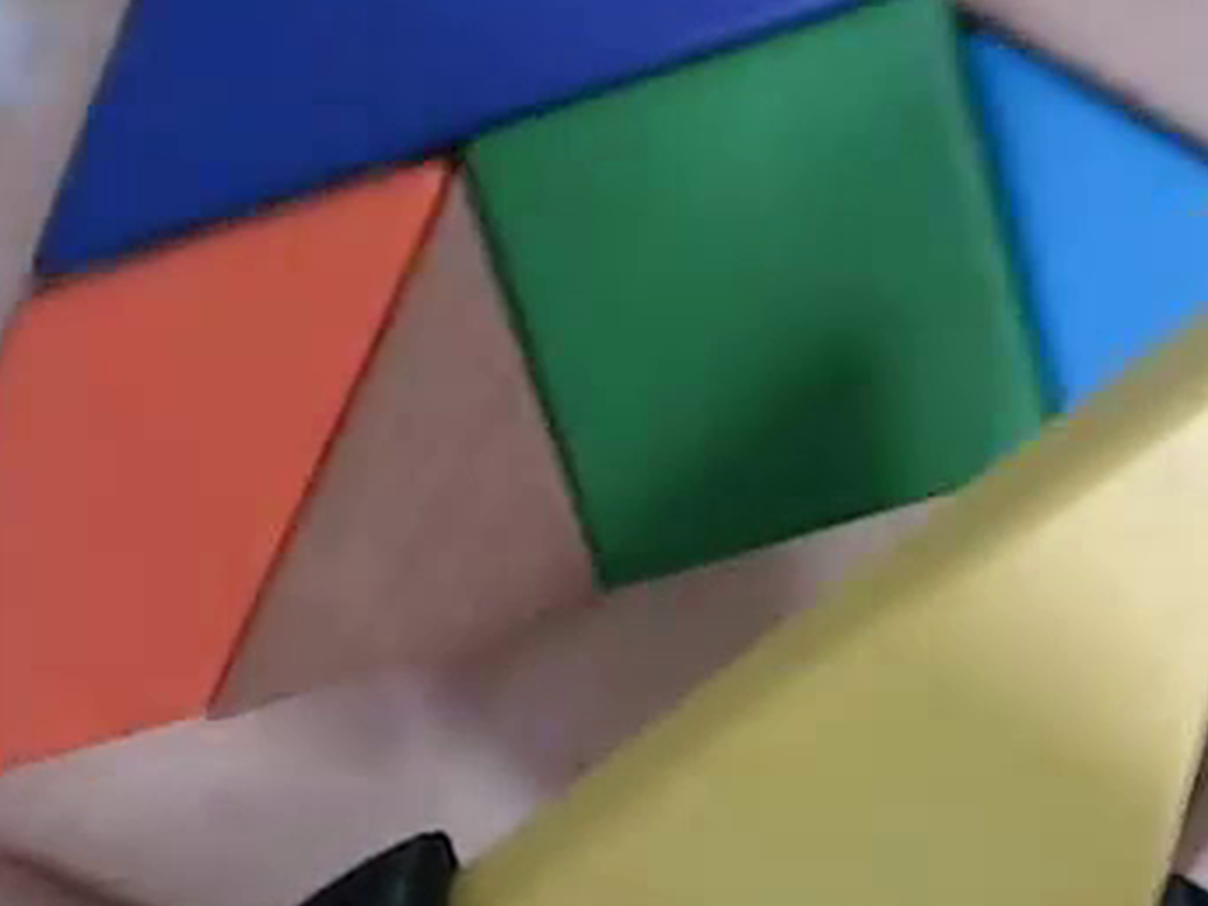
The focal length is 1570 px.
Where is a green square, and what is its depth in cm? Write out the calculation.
Pixel: (751, 243)
Opposite edges: (536, 368), (999, 218)
Span in the image = √((999 - 536)² + (368 - 218)²) = 487 px
Actual span ≈ 3.5 cm
Distance from the camera = focal length · actual span / span in the image = 1570 · 3.5 / 487 = 11.3 cm
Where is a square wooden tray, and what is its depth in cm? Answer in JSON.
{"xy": [57, 890], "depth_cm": 14.2}
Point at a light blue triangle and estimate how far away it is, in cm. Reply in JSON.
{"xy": [1132, 229], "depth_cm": 11.5}
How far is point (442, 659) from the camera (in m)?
0.133
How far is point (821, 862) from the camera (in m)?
0.107
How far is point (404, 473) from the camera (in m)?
0.126
